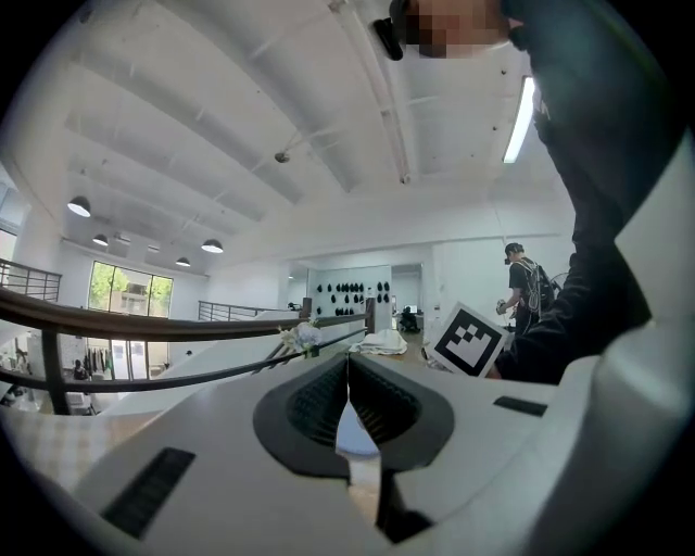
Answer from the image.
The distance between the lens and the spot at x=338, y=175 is two hundred ninety-two centimetres.
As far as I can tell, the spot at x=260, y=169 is two hundred seventy-seven centimetres from the camera.
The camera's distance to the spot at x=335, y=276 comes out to five hundred forty centimetres.
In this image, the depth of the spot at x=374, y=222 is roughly three hundred two centimetres.
